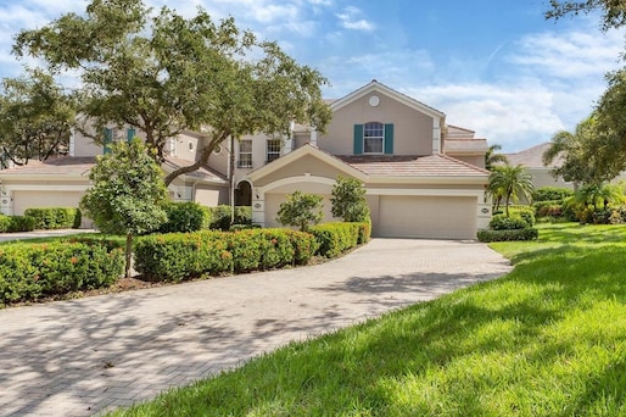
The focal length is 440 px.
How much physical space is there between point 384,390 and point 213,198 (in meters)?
26.7

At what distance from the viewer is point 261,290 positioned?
9178 mm

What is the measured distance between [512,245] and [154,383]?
1580 cm

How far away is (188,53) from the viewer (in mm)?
16262

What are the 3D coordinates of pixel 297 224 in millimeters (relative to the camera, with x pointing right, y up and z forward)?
(-514, -581, 15483)

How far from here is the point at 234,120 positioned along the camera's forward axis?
54.4 ft

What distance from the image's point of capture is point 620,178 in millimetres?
42659

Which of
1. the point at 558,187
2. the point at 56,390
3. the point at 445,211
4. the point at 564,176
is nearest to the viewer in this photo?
the point at 56,390

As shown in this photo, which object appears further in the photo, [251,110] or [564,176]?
[564,176]

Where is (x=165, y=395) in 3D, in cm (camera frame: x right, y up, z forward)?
(-124, -157, 377)

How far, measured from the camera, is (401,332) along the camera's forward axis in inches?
191

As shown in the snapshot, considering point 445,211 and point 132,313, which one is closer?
point 132,313

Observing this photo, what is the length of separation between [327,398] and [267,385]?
598mm

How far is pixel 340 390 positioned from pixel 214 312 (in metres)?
4.36

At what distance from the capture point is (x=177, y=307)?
769 cm

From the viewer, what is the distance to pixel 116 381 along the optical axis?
14.7 feet

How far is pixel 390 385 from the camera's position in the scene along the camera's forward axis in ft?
10.9

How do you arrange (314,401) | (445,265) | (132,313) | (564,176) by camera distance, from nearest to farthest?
1. (314,401)
2. (132,313)
3. (445,265)
4. (564,176)

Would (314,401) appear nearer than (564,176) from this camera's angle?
Yes

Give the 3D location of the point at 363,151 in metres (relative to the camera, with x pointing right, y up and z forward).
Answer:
(2.96, 3.29, 25.52)

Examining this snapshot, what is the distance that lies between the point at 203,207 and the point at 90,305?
14.5 meters

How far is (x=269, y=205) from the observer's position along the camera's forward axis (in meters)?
23.8

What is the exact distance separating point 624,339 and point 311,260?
1058cm
